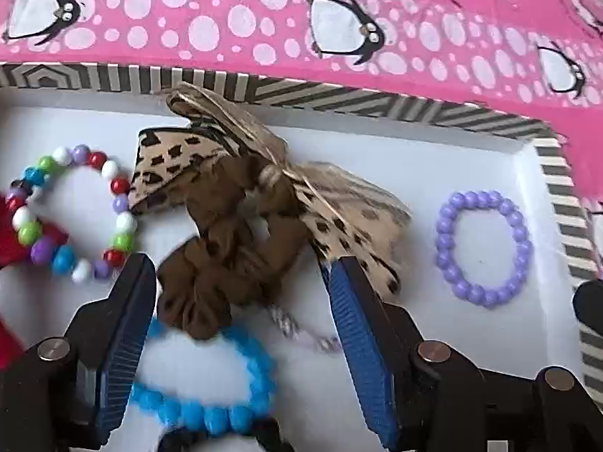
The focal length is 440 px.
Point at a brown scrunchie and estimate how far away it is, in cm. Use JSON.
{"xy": [224, 268], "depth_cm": 16.5}
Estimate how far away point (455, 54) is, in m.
0.276
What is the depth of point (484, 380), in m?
0.066
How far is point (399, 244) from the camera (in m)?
0.209
